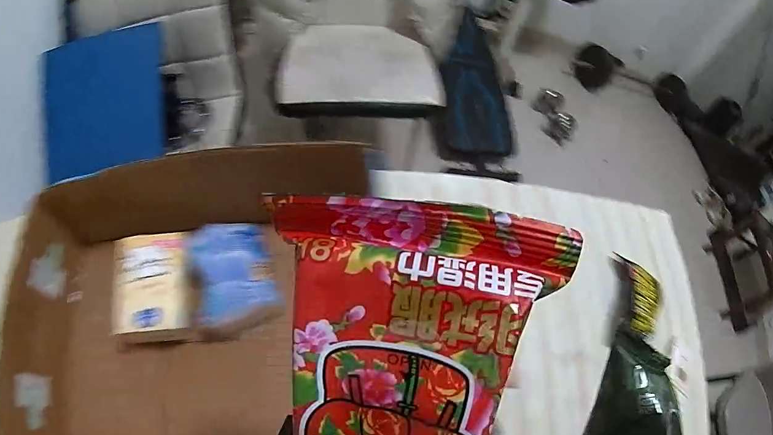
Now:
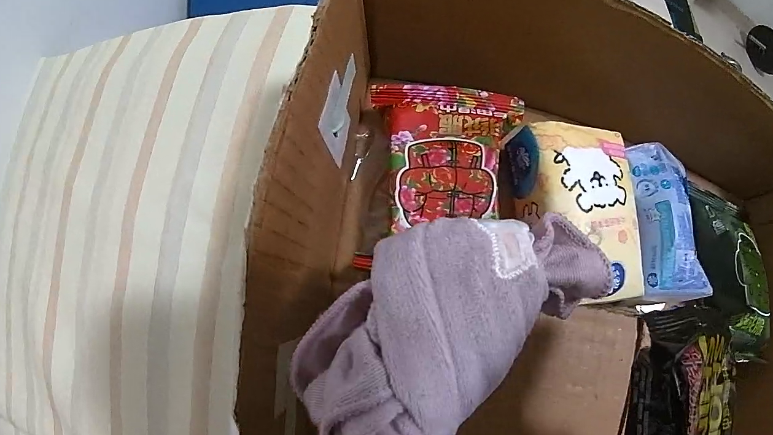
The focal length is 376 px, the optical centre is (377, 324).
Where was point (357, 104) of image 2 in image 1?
[74, 262]
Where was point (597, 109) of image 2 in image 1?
[181, 217]
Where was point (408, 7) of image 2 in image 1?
[72, 210]
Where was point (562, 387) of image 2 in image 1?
[180, 392]
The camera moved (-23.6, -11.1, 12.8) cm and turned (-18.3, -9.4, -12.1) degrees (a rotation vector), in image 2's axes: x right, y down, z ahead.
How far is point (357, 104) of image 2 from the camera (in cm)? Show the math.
Match in image 1: (74, 262)
Lens distortion: too large to triangulate
Depth ≈ 17.1 cm
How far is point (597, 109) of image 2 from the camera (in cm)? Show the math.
Match in image 1: (181, 217)
Lens distortion: too large to triangulate
Depth ≈ 16.8 cm
